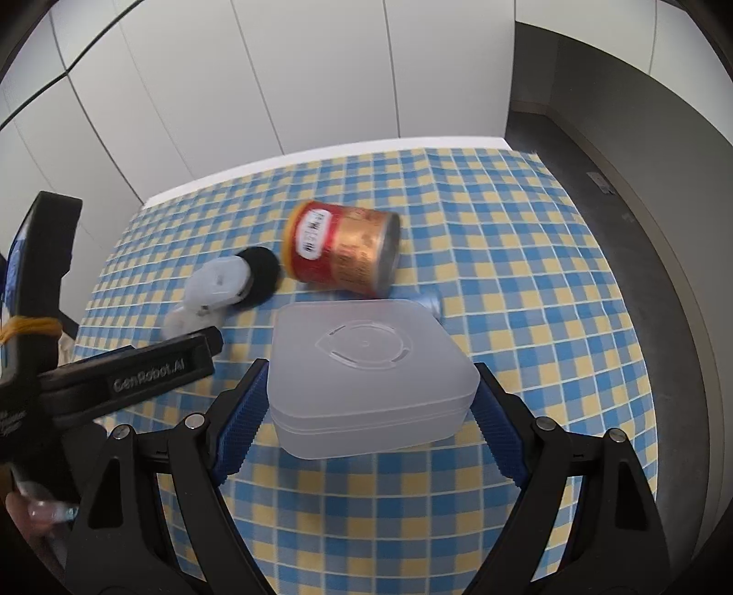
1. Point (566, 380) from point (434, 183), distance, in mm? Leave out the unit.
200
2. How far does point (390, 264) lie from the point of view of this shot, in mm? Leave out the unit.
162
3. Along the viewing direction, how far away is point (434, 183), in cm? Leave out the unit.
24.8
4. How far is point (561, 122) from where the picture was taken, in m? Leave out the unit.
1.143
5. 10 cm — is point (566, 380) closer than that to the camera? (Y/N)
N.
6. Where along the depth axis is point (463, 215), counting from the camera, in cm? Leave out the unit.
22.1
